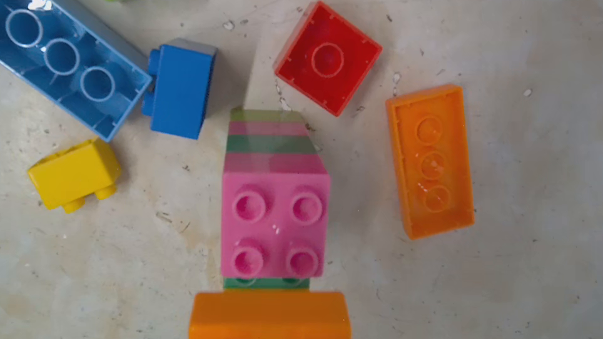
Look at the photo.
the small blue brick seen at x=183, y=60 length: 3.5 cm
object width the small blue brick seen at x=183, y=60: 2.0 cm
